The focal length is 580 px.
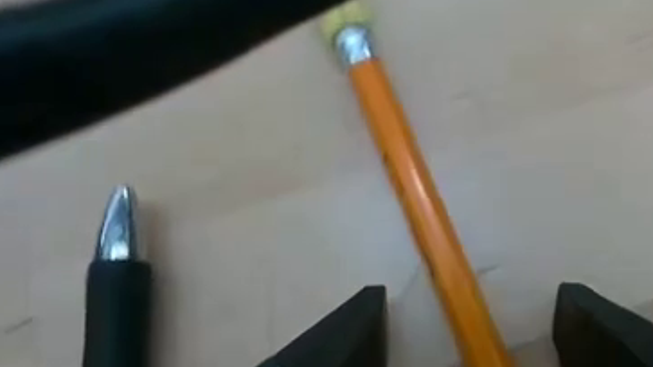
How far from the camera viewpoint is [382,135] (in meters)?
0.122

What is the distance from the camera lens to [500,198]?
0.116 metres

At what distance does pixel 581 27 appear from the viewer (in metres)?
0.123

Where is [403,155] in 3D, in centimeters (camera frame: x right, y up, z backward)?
(1.6, 0.6, -11.9)

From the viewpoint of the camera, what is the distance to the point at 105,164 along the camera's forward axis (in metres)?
0.140

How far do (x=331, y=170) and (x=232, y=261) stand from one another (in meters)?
0.028

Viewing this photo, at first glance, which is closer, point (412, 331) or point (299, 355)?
point (299, 355)

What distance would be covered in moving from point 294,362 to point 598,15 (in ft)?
0.331

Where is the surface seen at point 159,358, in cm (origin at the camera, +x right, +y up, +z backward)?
(-3.3, -3.5, -12.3)

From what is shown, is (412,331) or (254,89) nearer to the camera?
(412,331)

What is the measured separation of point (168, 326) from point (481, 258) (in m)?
0.065

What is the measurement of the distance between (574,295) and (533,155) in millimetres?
34

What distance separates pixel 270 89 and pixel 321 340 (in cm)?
7.1

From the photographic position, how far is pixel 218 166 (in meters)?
0.133

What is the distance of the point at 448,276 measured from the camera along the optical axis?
4.30 inches

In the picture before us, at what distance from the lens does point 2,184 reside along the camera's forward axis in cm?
14.4

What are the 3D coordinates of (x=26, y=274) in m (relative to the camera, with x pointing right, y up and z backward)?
(-0.063, -0.020, -0.135)

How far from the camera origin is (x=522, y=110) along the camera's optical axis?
121 millimetres

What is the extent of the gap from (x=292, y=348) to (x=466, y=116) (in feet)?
0.219

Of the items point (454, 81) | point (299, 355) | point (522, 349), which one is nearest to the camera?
point (299, 355)

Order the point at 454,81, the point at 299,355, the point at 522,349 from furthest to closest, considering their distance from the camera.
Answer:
the point at 454,81 > the point at 522,349 > the point at 299,355

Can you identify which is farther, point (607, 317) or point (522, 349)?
point (522, 349)

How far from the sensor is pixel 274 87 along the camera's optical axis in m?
0.136
